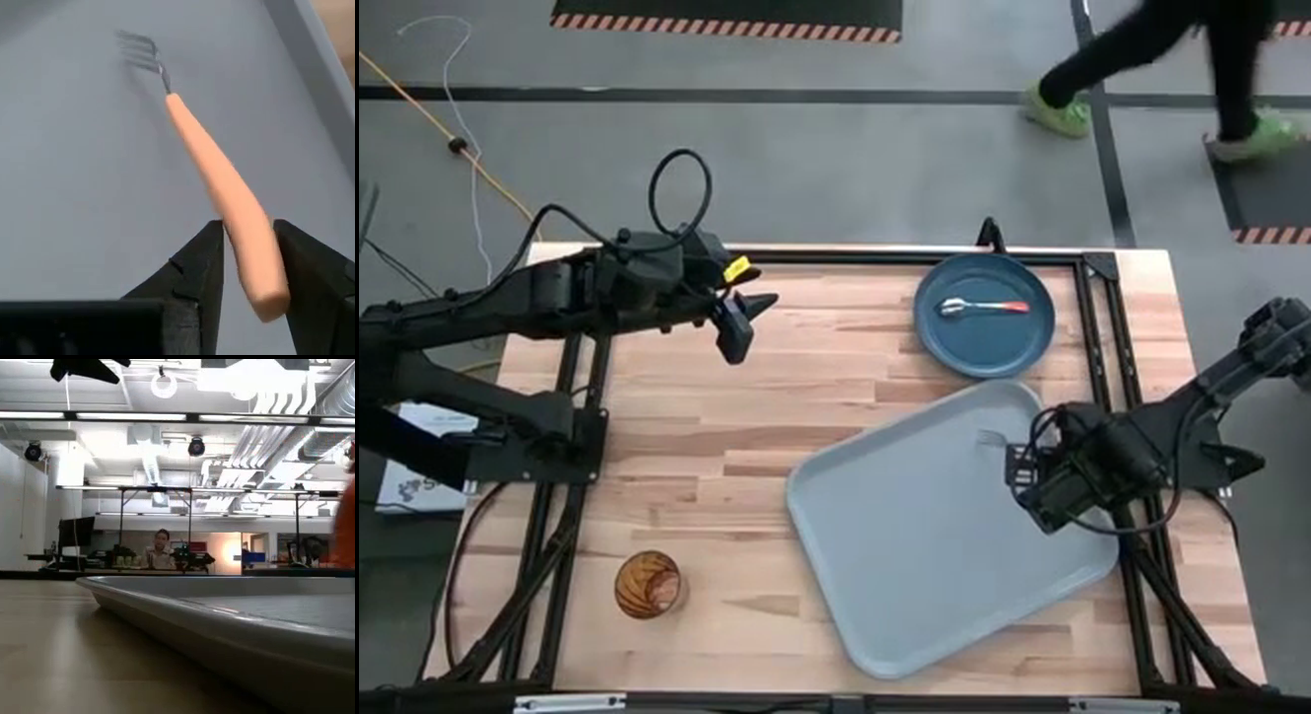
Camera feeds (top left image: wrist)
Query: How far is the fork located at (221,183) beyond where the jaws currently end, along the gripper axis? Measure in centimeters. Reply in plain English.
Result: The approach depth from the fingertips to the fork located at (221,183) is about 0.6 cm.
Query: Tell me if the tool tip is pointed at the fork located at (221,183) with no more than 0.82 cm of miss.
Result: No
